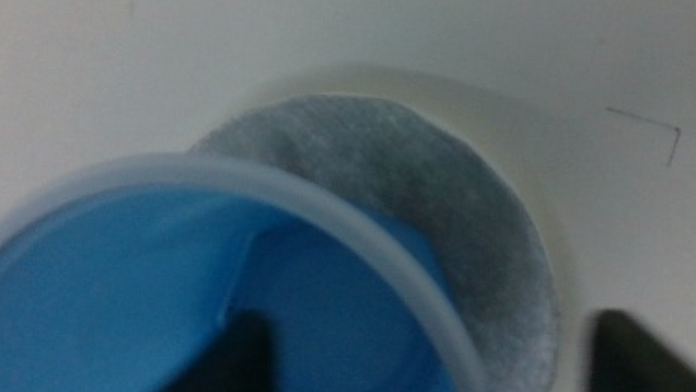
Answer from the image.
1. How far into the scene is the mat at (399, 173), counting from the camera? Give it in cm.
From the lens, the mat at (399, 173) is about 16.3cm away.
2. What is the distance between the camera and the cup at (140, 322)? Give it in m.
The cup at (140, 322) sits 0.167m from the camera.
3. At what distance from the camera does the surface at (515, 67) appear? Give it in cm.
The estimated depth of the surface at (515, 67) from the camera is 16.1cm.
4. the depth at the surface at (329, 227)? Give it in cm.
The camera is separated from the surface at (329, 227) by 16.5cm.
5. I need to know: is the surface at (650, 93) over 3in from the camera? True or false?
True.
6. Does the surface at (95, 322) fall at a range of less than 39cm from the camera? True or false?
True.
